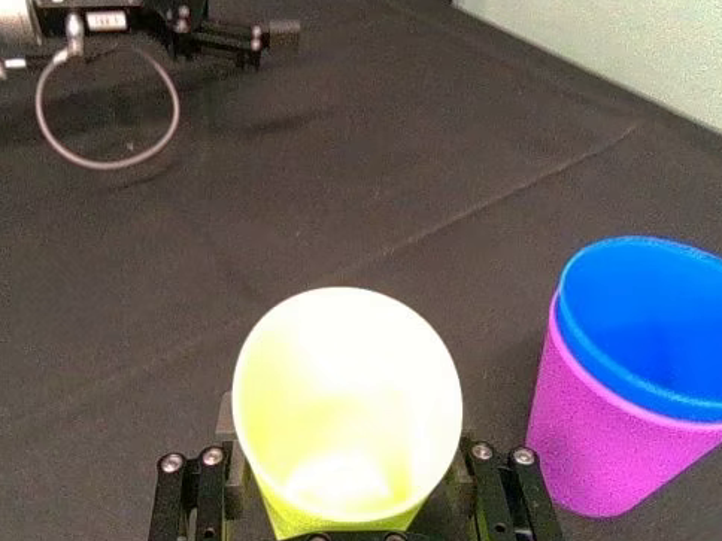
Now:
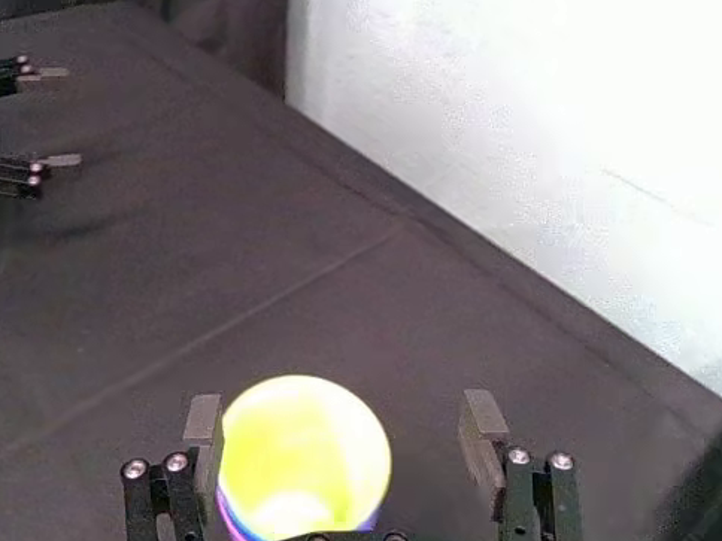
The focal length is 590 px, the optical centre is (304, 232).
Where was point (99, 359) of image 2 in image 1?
[319, 244]
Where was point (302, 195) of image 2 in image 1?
[513, 98]
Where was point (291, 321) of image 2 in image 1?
[528, 217]
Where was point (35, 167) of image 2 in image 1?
[256, 32]
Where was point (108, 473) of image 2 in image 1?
hidden
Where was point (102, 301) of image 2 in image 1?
[312, 190]
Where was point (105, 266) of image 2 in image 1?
[309, 157]
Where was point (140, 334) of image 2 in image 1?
[360, 222]
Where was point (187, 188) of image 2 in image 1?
[383, 89]
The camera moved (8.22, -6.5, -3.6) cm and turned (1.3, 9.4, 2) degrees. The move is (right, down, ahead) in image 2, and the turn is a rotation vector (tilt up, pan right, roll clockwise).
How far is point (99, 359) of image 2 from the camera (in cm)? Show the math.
Match in image 1: (319, 244)
Lens distortion: small
Without the rotation = (319, 244) rotated by (-1.3, -9.4, -2) degrees = (222, 259)
Shift in x = 222 - 99 = 123 px
Pixels from centre = 222 - 304 = -82 px
Depth = (focal length · move right - pixels from centre · move ahead) / shift = (590 · 8.22 - (-82) · (-3.6)) / 123 = (4849.8 - 295.2) / 123 = 4554.6 / 123 = 37.0 cm
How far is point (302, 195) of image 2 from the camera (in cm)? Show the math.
Match in image 1: (513, 98)
Lens distortion: small
Without the rotation = (513, 98) rotated by (-1.3, -9.4, -2) degrees = (404, 112)
Shift in x = 404 - 302 = 102 px
Pixels from centre = 404 - 304 = 100 px
Depth = (focal length · move right - pixels from centre · move ahead) / shift = (590 · 8.22 - 100 · (-3.6)) / 102 = (4849.8 - (-360)) / 102 = 5209.8 / 102 = 51.1 cm
